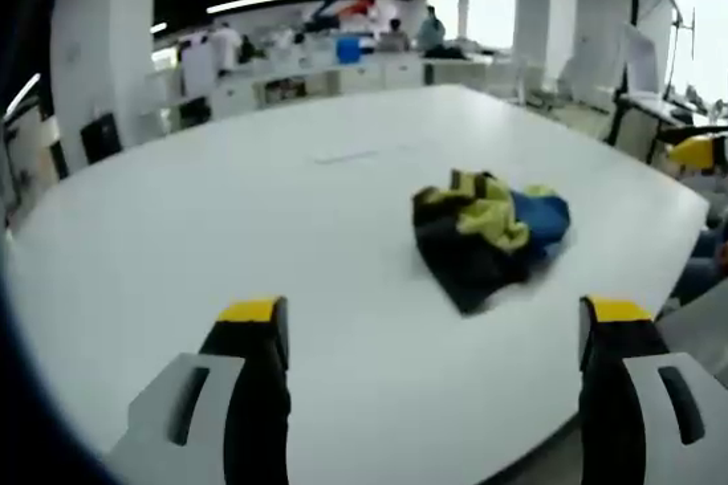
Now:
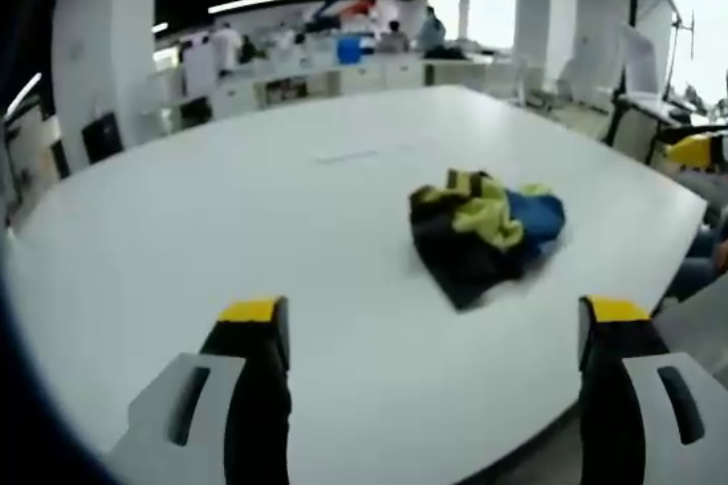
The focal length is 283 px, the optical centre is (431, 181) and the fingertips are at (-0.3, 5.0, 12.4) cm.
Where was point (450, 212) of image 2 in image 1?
[454, 214]
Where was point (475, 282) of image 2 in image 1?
[480, 286]
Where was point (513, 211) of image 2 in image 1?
[518, 213]
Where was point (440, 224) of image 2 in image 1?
[444, 226]
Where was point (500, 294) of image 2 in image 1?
[505, 298]
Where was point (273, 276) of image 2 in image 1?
[272, 276]
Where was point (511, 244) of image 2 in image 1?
[516, 246]
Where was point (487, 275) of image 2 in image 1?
[492, 278]
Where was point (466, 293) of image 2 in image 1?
[470, 297]
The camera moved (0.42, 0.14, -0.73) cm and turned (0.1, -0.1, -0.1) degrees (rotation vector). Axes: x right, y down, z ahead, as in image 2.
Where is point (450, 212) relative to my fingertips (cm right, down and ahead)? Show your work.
In image 1: (454, 214)
Lens distortion: small
Corrected for the turn = (454, 214) rotated by (-0.1, 0.1, 0.1) degrees = (454, 215)
Parallax in x = 454 - 450 = 4 px, too small to triangulate
Depth ~ 33.4 cm
Right of the camera = (x - centre x) * depth / focal length = (450 - 431) * 33.4 / 283 = 2.2 cm
Down from the camera = (y - centre y) * depth / focal length = (212 - 181) * 33.4 / 283 = 3.7 cm
Offset = (right, down, depth) - fingertips = (2.2, 3.7, 33.4) - (-0.3, 5.0, 12.4) = (2.5, -1.3, 21.0) cm
Between the fingers? no
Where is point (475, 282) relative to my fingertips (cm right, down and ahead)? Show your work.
In image 1: (480, 286)
Lens distortion: small
Corrected for the turn = (480, 286) rotated by (-0.1, 0.1, 0.1) degrees = (480, 287)
Parallax in x = 480 - 475 = 5 px, too small to triangulate
Depth ~ 28.6 cm
Right of the camera ~ 4.7 cm
Down from the camera ~ 10.9 cm
Offset = (right, down, depth) - fingertips = (4.7, 10.9, 28.6) - (-0.3, 5.0, 12.4) = (5.0, 5.9, 16.2) cm
Between the fingers? no
